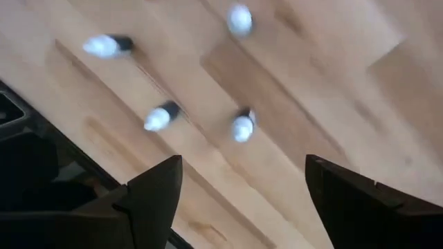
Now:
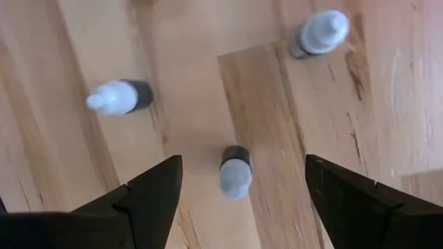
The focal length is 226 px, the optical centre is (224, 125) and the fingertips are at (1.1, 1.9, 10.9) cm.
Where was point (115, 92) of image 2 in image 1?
[156, 118]
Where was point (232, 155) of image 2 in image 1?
[237, 115]
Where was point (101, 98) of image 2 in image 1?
[150, 124]
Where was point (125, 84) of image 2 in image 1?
[160, 110]
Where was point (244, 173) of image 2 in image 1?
[246, 124]
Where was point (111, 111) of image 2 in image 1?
[159, 128]
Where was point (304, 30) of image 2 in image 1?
[232, 19]
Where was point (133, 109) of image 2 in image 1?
[171, 121]
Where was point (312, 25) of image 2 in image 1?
[232, 14]
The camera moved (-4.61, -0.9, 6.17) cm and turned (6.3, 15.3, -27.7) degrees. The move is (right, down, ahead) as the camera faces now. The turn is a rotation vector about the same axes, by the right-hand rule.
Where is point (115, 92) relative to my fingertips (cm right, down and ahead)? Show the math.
Same point in image 1: (156, 118)
Lens distortion: small
Without the rotation = (156, 118) rotated by (-6.3, -15.3, 27.7) degrees = (92, 93)
Parallax in x = 92 − 115 = -23 px
Pixels from centre = 92 − 224 = -132 px
Depth = (focal length × move right − pixels from centre × move ahead) ÷ parallax = (226 × (-4.61) − (-132) × 6.17) ÷ (-23) = (-1041.86 − (-814.44)) ÷ (-23) = -227.42 ÷ (-23) = 9.9 cm
Right of the camera = (x − centre x) × depth ÷ focal length = (115 − 224) × 9.9 ÷ 226 = -4.8 cm
Down from the camera = (y − centre y) × depth ÷ focal length = (92 − 125) × 9.9 ÷ 226 = -1.4 cm
From the fingertips = (right, down, depth) − fingertips = (-4.8, -1.4, 9.9) − (1.1, 1.9, 10.9) = (-5.9, -3.3, -1.0) cm
Would closing now pinch that exact spot? no
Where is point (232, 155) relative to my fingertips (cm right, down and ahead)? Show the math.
Same point in image 1: (237, 115)
Lens distortion: small
Without the rotation = (237, 115) rotated by (-6.3, -15.3, 27.7) degrees = (175, 132)
Parallax in x = 175 − 232 = -57 px
Pixels from centre = 175 − 224 = -49 px
Depth = (focal length × move right − pixels from centre × move ahead) ÷ parallax = (226 × (-4.61) − (-49) × 6.17) ÷ (-57) = (-1041.86 − (-302.33)) ÷ (-57) = -739.53 ÷ (-57) = 13.0 cm
Right of the camera = (x − centre x) × depth ÷ focal length = (232 − 224) × 13.0 ÷ 226 = 0.5 cm
Down from the camera = (y − centre y) × depth ÷ focal length = (155 − 125) × 13.0 ÷ 226 = 1.7 cm
From the fingertips = (right, down, depth) − fingertips = (0.5, 1.7, 13.0) − (1.1, 1.9, 10.9) = (-0.6, -0.2, 2.1) cm
Would closing now pinch that exact spot? no
